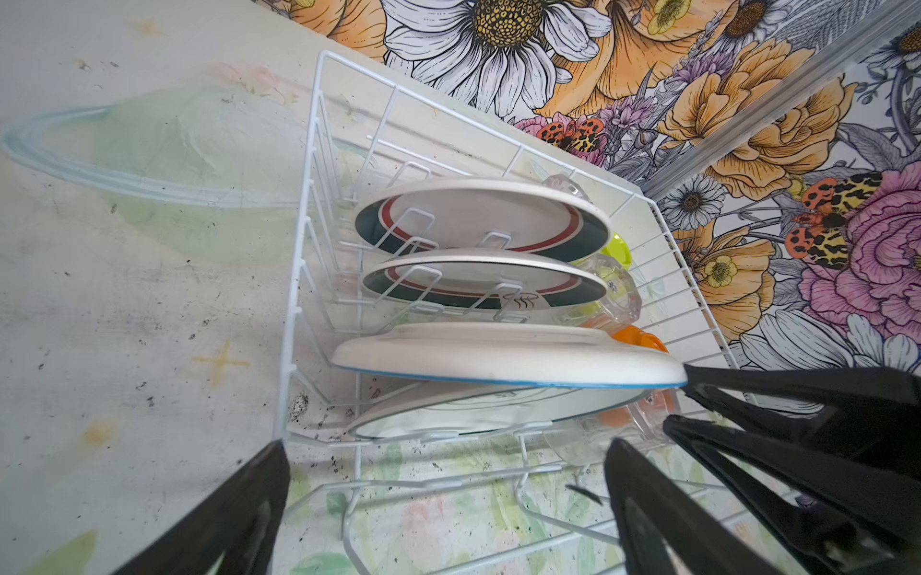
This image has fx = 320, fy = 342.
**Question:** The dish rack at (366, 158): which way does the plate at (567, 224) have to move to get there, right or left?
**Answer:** left

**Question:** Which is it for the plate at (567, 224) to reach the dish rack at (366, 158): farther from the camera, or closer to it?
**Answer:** farther

